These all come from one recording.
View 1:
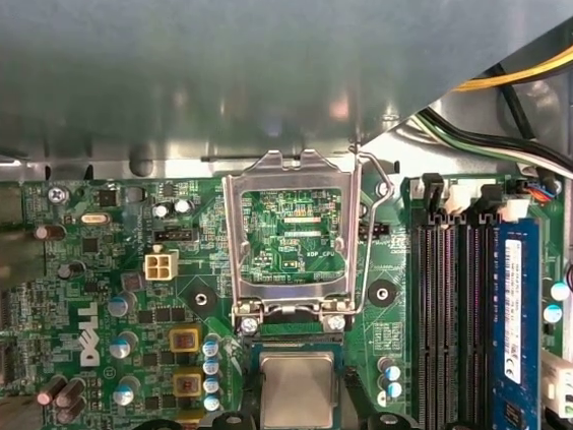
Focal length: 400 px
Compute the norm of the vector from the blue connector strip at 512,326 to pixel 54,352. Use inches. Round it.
I get 7 in.
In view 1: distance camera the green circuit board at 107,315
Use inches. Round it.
The camera is 6 in from the green circuit board at 107,315.
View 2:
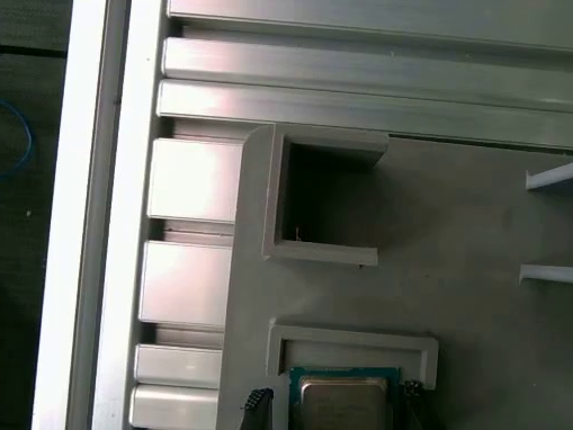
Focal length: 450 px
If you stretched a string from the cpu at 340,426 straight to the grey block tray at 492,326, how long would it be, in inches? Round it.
Just about 3 in.
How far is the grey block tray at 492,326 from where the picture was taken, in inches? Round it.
It's about 6 in away.
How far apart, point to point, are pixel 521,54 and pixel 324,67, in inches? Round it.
Straight line: 3 in.
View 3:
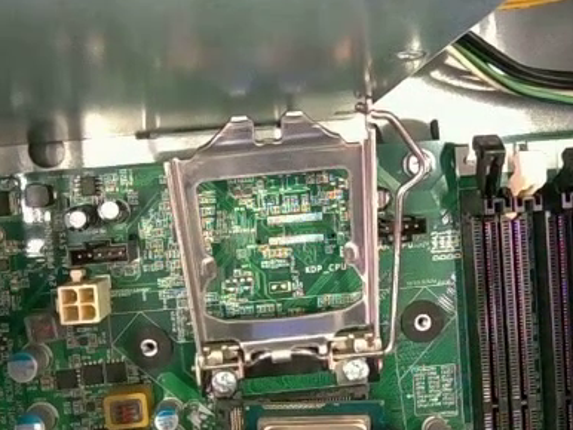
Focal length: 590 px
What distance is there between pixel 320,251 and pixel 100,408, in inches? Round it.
Around 3 in.
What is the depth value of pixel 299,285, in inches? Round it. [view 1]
Somewhere near 6 in.
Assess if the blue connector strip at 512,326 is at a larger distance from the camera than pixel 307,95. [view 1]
yes
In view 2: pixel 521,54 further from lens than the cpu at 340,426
yes
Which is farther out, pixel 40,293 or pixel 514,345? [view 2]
It's pixel 40,293.
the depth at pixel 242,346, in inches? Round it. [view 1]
Maybe 6 in.
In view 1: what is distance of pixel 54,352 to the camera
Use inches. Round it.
Maybe 6 in.
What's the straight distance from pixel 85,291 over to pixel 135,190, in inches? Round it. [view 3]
1 in or so.
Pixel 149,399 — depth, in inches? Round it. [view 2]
Maybe 7 in.
